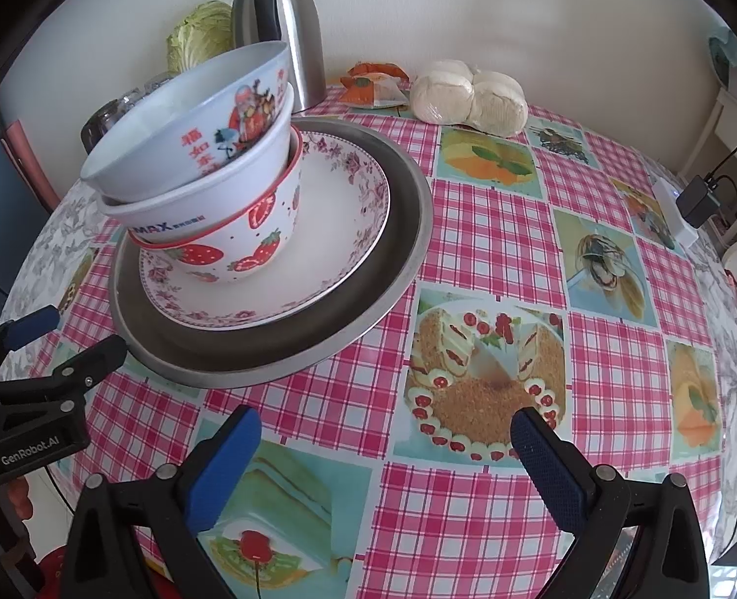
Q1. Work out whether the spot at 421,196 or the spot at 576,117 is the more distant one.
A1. the spot at 576,117

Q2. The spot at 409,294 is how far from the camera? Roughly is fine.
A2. approx. 207 millimetres

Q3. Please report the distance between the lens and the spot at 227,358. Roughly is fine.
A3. approx. 137 millimetres

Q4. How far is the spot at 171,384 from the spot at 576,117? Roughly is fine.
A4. approx. 713 millimetres

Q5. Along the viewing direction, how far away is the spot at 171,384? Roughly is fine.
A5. approx. 177 millimetres

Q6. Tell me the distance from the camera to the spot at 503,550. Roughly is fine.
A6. approx. 118 millimetres

